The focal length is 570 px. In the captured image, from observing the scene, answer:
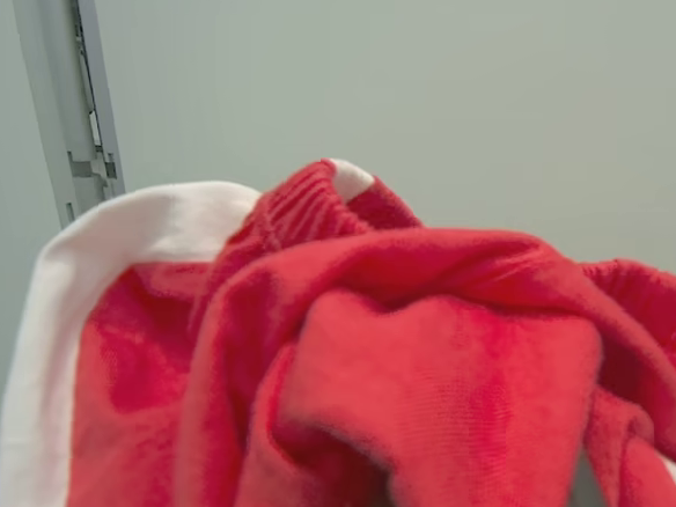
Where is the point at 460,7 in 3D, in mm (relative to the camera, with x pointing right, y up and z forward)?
(121, 245, 560)

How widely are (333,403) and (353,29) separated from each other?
60.0 centimetres

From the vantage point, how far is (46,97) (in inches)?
27.00

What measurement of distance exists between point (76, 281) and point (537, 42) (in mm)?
517

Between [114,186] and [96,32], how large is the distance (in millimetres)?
187

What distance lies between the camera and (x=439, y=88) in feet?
1.960

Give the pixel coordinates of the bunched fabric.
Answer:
(446,410)

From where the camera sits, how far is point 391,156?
64.6 cm

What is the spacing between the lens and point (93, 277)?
0.142 metres

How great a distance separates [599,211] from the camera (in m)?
0.560

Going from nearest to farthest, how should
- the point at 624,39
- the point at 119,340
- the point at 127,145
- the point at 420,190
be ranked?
the point at 119,340, the point at 624,39, the point at 420,190, the point at 127,145

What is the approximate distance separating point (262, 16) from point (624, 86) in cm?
39.3

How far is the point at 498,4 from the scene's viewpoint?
543mm

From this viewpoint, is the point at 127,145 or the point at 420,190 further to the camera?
the point at 127,145

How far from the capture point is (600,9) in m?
0.504

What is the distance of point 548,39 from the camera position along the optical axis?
1.750 ft

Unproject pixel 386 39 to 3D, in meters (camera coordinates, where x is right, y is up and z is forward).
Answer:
(0.051, 0.223, 0.605)

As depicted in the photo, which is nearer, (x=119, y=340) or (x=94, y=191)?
(x=119, y=340)
